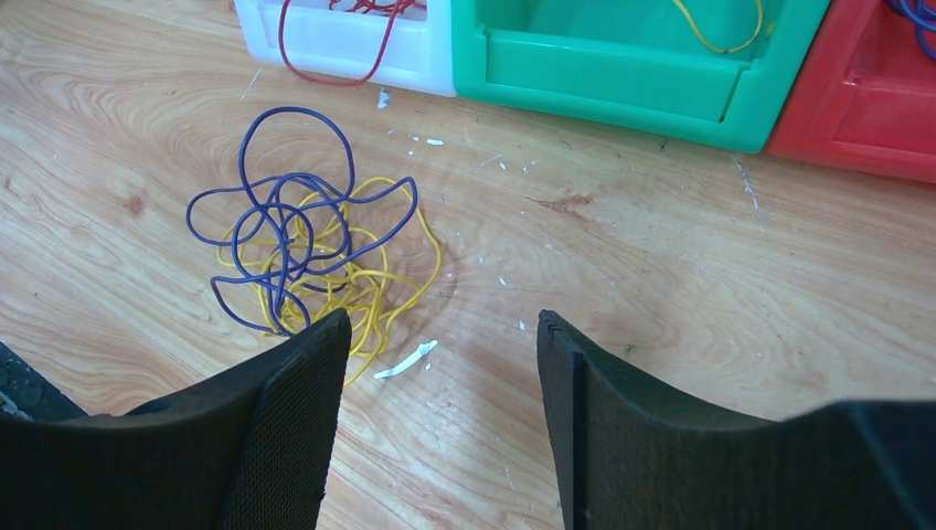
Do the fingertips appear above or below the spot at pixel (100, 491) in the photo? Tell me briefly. The fingertips appear above the spot at pixel (100, 491) in the photo.
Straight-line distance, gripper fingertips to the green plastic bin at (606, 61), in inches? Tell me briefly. I'd put it at 4 inches.
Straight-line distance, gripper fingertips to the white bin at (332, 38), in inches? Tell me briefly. I'd put it at 6 inches.
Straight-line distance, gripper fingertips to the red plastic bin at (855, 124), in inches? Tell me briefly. I'd put it at 6 inches.
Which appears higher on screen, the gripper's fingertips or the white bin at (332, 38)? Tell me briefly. In the image, the white bin at (332, 38) appears higher than the gripper's fingertips.
